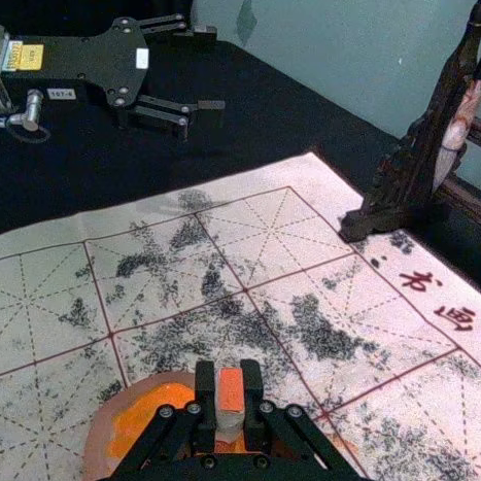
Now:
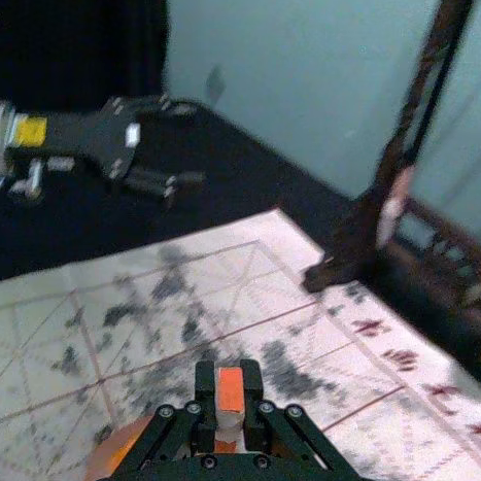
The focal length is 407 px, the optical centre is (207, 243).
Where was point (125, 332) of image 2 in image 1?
[139, 283]
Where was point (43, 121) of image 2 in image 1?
[41, 45]
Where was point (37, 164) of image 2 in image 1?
[35, 93]
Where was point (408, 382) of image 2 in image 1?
[464, 344]
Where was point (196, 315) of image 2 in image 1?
[218, 266]
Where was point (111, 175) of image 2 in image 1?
[117, 103]
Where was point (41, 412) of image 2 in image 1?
[46, 366]
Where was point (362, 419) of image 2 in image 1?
[407, 385]
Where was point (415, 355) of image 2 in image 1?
[473, 313]
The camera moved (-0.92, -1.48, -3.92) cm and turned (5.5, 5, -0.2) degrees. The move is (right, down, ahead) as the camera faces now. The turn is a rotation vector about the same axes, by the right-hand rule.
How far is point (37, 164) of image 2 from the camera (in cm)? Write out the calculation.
In image 1: (35, 93)
Lens distortion: small
Without the rotation = (35, 93) rotated by (-5.5, -5, 0.2) degrees = (-2, 130)
Disparity in x = -2 − 37 = -39 px
Pixels from centre = -2 − 207 = -209 px
Depth = (focal length × move right − pixels from centre × move ahead) / disparity = (407 × (-0.92) − (-209) × (-3.92)) / (-39) = (-374.44 − 819.28) / (-39) = -1193.72 / (-39) = 30.6 cm
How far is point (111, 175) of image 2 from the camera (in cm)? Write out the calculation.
In image 1: (117, 103)
Lens distortion: small
Without the rotation = (117, 103) rotated by (-5.5, -5, 0.2) degrees = (82, 142)
Disparity in y = 142 − 175 = -33 px
Pixels from centre = 142 − 243 = -101 px
Depth = (focal length × move down − pixels from centre × move ahead) / disparity = (407 × (-1.48) − (-101) × (-3.92)) / (-33) = (-602.36 − 395.92) / (-33) = -998.28 / (-33) = 30.3 cm
